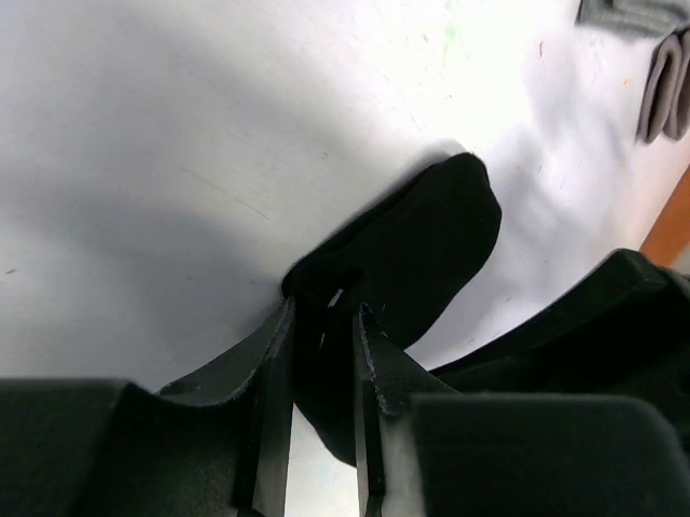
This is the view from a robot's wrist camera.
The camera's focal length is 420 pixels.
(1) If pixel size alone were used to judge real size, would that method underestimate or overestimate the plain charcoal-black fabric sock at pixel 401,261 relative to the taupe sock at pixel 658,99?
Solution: overestimate
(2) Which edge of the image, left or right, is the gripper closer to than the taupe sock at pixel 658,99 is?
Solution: left
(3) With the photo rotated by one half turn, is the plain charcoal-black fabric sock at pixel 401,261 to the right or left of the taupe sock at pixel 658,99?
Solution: right
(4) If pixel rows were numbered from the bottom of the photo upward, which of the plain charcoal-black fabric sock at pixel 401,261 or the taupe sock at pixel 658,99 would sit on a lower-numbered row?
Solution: the plain charcoal-black fabric sock
